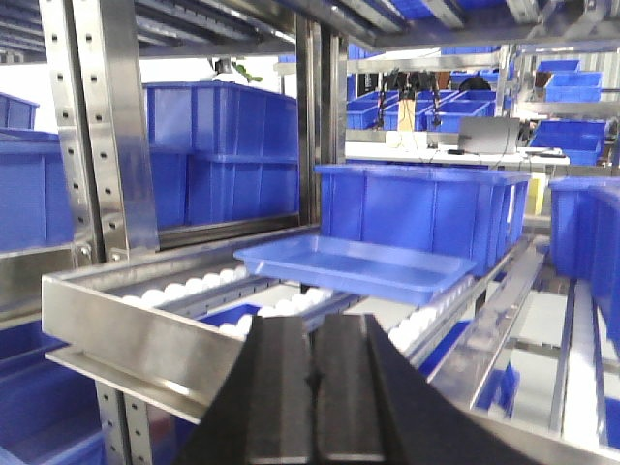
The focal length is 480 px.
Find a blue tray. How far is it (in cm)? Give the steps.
Location: (358, 263)
Opposite edges: (241, 249), (455, 284)
Span in pixels = √((455 − 241)² + (284 − 249)²) = 217 px
Real span ≈ 35.6 cm
Depth = focal length × real span / span in pixels = 480 × 35.6 / 217 = 78.7 cm
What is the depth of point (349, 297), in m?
0.658
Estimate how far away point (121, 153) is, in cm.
66.3
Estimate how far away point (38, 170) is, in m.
0.789
